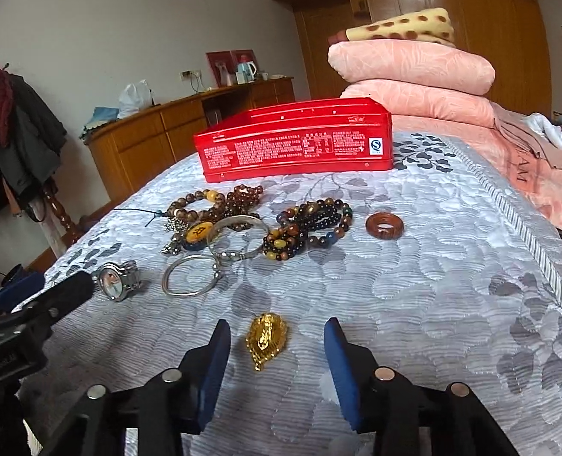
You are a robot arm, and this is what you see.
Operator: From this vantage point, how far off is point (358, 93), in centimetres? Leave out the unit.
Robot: 91.6
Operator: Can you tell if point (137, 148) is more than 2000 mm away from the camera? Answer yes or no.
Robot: No
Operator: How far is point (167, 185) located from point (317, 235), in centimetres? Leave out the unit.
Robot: 28.6
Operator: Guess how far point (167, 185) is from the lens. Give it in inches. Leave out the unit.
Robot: 15.1
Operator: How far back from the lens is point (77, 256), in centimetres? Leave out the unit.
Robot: 24.8
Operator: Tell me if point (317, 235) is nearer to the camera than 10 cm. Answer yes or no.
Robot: No
